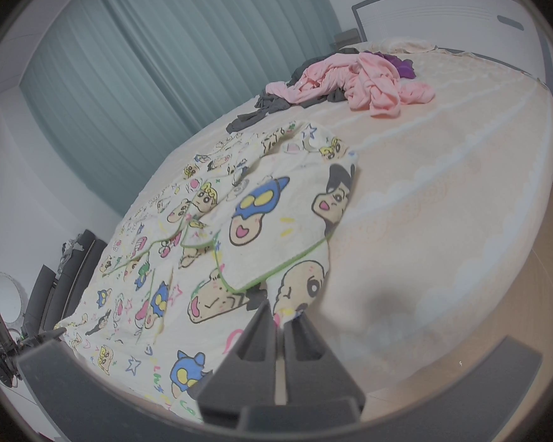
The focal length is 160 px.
Relative to the spot at pixel (260, 328), the spot at pixel (382, 240) is further back by 2.8 cm.
The depth of the spot at pixel (274, 197) is 10.4 cm.
Given the spot at pixel (140, 319) and the spot at pixel (418, 284), the farther one from the lens is the spot at pixel (140, 319).
